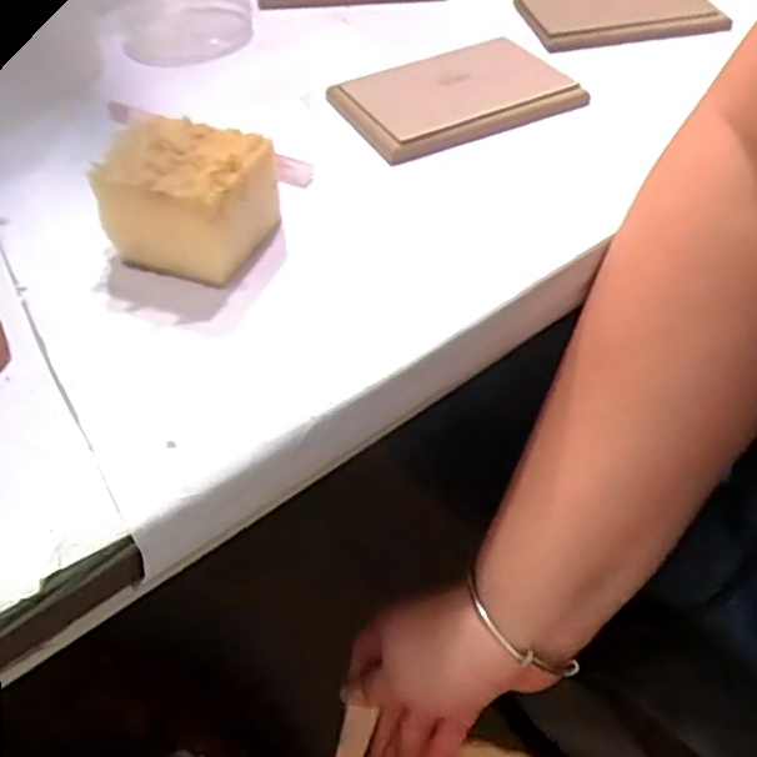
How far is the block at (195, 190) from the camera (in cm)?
31.8
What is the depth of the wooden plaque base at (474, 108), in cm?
41.9
